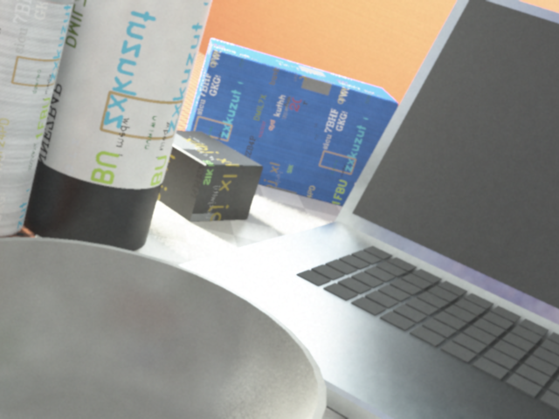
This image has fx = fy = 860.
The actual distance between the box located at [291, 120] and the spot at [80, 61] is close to 27 centimeters.
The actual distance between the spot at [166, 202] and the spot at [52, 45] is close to 18 centimeters.
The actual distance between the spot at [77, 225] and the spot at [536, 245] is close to 31 centimeters.
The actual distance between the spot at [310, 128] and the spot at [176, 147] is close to 15 centimeters.
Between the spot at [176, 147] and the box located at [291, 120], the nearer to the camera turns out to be the spot at [176, 147].
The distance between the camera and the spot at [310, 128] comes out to 69 centimeters.
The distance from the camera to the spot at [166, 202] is 58 centimeters.
